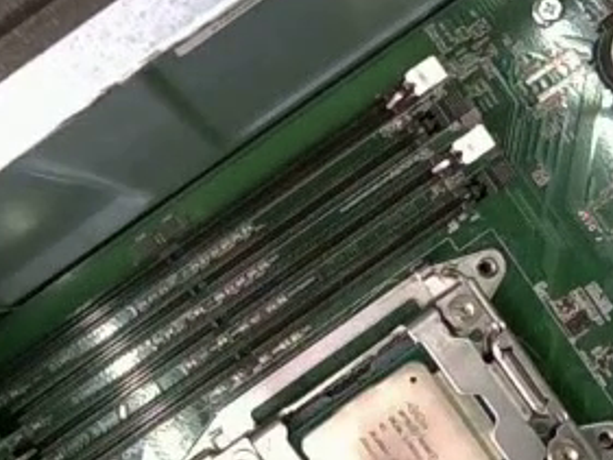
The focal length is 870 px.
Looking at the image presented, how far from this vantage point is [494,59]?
22.8 cm

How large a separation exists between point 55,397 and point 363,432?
0.266 ft

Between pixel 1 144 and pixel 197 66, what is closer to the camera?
pixel 1 144

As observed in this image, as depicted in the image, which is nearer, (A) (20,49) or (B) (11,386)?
(A) (20,49)

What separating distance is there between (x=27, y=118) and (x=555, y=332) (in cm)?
17.8

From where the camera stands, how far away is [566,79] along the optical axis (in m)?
0.23

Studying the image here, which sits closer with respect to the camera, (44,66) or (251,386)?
(44,66)

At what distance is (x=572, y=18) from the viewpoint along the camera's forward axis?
22.8cm

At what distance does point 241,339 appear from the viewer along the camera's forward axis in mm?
227

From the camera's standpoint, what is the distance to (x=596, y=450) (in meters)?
0.23

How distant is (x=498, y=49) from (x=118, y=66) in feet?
0.55

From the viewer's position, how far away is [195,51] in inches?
5.17

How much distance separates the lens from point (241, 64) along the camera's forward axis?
0.509 ft

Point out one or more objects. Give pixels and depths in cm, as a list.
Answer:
- cpu (404, 452): 22.0 cm

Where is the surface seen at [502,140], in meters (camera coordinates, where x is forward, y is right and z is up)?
(0.228, 0.052, 0.024)

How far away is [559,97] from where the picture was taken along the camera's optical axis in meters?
0.23

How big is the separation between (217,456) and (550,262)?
0.333 feet

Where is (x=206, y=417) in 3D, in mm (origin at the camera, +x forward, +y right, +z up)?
(228, -26, -50)
